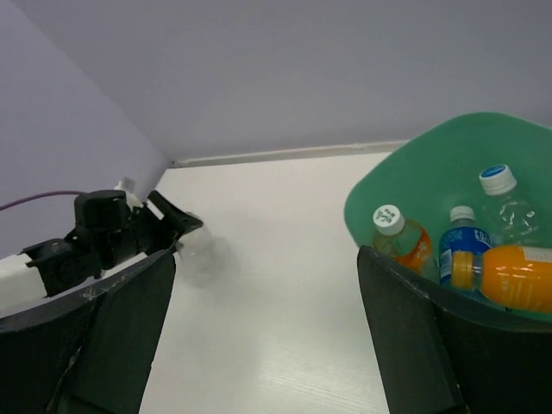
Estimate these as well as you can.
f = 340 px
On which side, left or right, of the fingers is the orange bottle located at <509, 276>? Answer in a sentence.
From the hand's current position, the orange bottle located at <509, 276> is to the right.
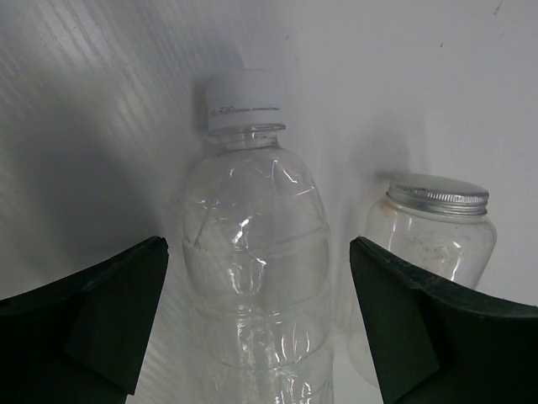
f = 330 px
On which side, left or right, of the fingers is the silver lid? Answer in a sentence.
From the hand's current position, the silver lid is to the right.
